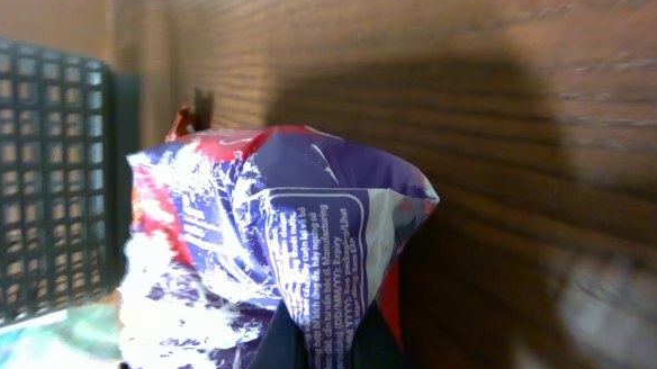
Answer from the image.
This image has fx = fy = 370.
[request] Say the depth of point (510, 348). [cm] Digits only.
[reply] 8.7
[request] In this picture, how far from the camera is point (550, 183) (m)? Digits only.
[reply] 0.079
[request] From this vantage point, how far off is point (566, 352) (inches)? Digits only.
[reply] 3.1
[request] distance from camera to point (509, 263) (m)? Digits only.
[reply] 0.087
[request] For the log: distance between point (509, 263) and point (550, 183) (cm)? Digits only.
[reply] 2.1
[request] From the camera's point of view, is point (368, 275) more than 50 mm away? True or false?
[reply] True.
